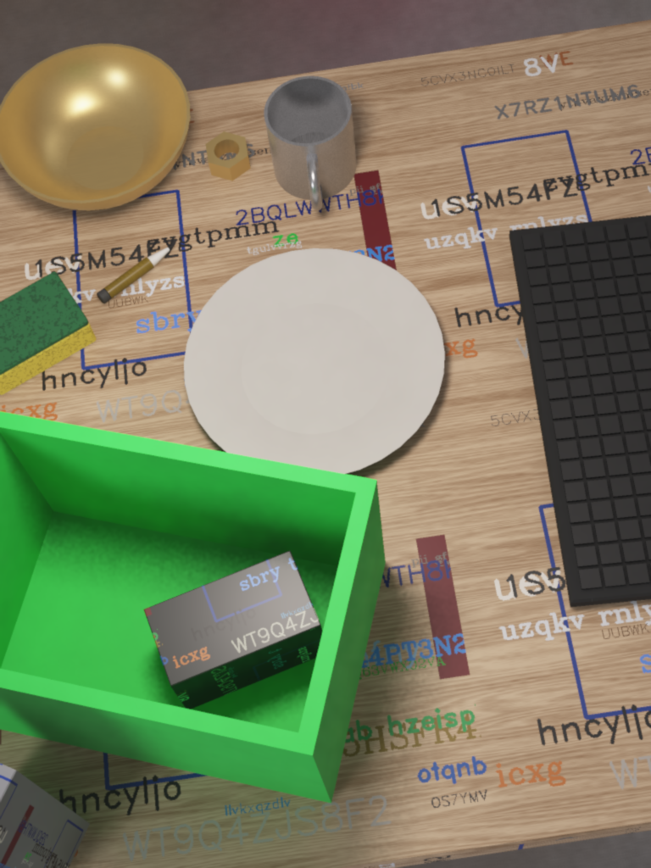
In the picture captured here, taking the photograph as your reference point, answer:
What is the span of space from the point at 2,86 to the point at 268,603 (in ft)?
4.705

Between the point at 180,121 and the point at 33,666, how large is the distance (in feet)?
1.744

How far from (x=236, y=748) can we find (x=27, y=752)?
233mm

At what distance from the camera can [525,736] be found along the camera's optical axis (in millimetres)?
1042

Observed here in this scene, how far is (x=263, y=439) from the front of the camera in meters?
1.158

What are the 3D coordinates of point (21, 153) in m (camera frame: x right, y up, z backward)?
(-0.291, 0.269, -1.290)

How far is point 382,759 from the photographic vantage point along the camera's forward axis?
3.421 feet

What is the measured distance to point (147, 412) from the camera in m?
1.190

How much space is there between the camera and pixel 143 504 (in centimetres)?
108.4

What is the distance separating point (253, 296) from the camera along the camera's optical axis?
1.219 meters

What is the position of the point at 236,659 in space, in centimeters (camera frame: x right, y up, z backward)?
(-6.6, -16.8, -100.7)

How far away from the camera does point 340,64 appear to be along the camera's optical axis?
84.59 inches

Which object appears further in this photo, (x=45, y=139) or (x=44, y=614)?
(x=45, y=139)

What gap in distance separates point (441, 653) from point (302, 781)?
0.550 ft

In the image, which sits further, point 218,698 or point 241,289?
point 241,289

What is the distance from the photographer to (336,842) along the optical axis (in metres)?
1.019

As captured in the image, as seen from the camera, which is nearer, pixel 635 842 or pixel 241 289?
pixel 241 289

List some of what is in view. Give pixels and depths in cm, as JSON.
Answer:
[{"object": "nut", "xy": [226, 147], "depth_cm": 129.8}, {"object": "box", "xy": [236, 631], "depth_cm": 101.6}]
